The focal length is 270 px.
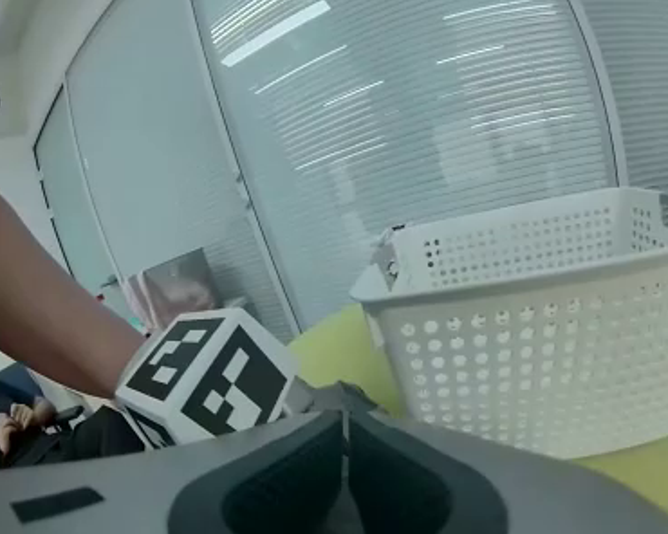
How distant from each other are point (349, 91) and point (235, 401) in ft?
2.656

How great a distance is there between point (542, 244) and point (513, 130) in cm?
45.1

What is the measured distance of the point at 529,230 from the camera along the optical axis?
33.4 centimetres

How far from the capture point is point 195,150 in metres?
0.922

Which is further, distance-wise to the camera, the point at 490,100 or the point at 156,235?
the point at 156,235

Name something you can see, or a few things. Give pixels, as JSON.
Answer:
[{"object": "white perforated basket", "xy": [578, 320]}]

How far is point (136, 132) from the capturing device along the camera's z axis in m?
1.006

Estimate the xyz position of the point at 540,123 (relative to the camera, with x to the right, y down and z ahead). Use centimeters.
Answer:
(53.7, -37.9, 56.1)

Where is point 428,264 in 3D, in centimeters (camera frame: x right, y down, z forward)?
(14.2, -0.4, 39.5)

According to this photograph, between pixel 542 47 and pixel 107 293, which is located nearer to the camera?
pixel 542 47

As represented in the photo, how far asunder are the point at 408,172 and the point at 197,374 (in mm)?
736

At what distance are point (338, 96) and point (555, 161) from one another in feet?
2.054

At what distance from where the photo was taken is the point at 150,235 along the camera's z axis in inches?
45.89

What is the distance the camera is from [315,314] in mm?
983

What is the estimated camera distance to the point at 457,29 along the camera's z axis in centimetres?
54.8

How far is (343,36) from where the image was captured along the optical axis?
647 millimetres

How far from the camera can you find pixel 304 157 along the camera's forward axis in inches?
31.77

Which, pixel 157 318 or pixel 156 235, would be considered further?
pixel 156 235
